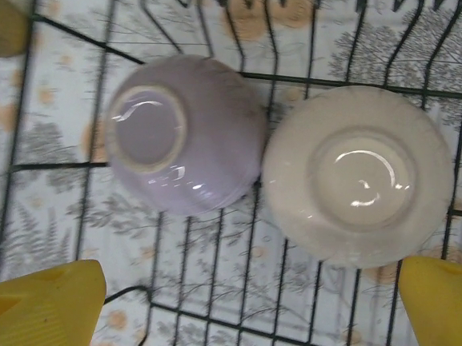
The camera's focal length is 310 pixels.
Is it false that the inverted cream bowl at (358, 174) sits left of the photo's centre?
Answer:
yes
Which way should the camera turn, left or right, for the inverted cream bowl at (358, 174) to leave the frame before whatever is at the centre of the current view does?
Answer:
left
